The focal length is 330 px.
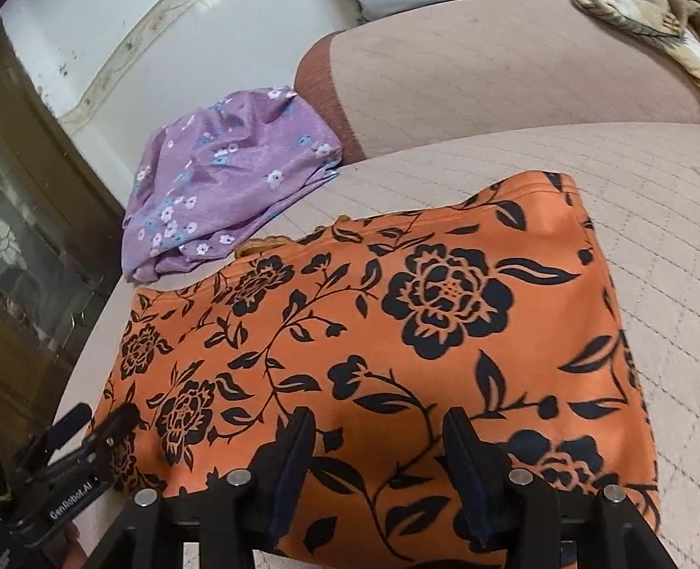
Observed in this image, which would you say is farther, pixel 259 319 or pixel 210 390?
pixel 259 319

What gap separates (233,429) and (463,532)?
0.472 feet

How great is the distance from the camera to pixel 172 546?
5.0 centimetres

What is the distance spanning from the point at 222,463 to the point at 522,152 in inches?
16.14

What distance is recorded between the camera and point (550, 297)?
150 millimetres

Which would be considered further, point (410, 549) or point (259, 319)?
point (259, 319)

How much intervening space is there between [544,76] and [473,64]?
0.331ft

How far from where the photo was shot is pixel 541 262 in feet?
0.536

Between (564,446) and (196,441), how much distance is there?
0.214 m

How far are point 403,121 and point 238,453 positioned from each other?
454mm

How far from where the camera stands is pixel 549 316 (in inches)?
5.66

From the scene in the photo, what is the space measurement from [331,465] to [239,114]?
51.5 centimetres

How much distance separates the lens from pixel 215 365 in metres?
0.234

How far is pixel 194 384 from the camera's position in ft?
0.758

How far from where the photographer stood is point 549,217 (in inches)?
7.20

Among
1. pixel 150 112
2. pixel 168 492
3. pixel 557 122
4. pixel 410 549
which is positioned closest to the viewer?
pixel 410 549

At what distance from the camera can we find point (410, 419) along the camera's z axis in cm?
14.6

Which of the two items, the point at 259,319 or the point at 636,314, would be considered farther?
the point at 259,319

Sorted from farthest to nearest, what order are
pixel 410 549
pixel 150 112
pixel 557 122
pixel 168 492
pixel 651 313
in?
1. pixel 150 112
2. pixel 557 122
3. pixel 168 492
4. pixel 651 313
5. pixel 410 549

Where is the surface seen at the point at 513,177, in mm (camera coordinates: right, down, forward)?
(111, -78, 201)

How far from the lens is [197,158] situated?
45.0 centimetres

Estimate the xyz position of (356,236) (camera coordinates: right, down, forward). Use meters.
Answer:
(0.005, -0.038, 0.258)

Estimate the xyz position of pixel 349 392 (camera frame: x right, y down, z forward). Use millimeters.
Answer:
(-1, 57, 168)
